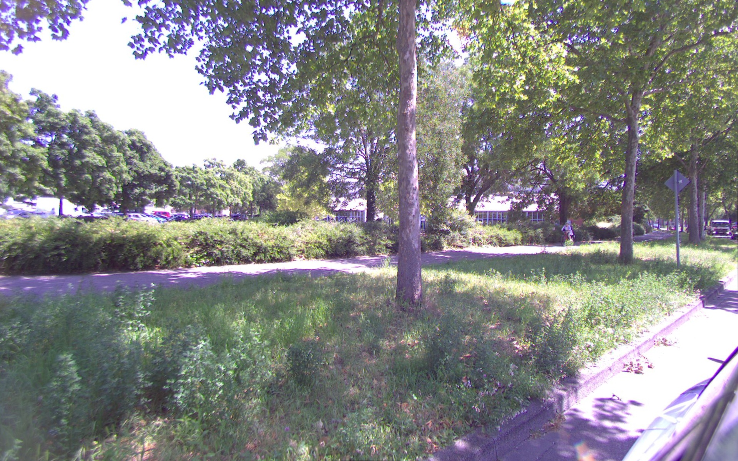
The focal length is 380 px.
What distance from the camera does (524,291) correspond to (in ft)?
24.6

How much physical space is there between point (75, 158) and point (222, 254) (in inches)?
952

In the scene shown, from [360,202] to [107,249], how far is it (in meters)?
16.3

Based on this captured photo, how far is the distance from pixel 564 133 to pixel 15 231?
1938 cm

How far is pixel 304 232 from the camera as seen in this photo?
14252 millimetres

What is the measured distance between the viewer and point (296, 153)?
23.5 meters

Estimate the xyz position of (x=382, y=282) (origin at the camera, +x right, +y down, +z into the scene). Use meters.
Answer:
(0.40, 1.16, 8.11)

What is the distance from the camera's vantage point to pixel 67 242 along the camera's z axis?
30.3ft

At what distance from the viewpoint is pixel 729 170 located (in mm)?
31101

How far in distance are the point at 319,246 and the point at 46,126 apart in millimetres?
30891

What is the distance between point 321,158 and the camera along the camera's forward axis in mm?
18416

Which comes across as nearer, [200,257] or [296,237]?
[200,257]

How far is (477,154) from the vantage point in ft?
95.7

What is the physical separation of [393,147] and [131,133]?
30918 millimetres

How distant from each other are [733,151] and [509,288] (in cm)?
3516

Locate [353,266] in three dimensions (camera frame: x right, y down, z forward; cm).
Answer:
(-33, 120, 1164)

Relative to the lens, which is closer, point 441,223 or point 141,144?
point 441,223

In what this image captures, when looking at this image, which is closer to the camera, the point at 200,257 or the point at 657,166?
the point at 200,257

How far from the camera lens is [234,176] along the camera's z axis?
210ft

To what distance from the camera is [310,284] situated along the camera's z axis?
797 cm

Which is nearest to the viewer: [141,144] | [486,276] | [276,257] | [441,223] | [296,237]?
[486,276]

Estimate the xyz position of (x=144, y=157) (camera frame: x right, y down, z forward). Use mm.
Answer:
(-21352, -6450, 37072)

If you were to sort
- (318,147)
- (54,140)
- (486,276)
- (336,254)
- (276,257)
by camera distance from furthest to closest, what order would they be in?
(54,140) > (318,147) > (336,254) > (276,257) > (486,276)
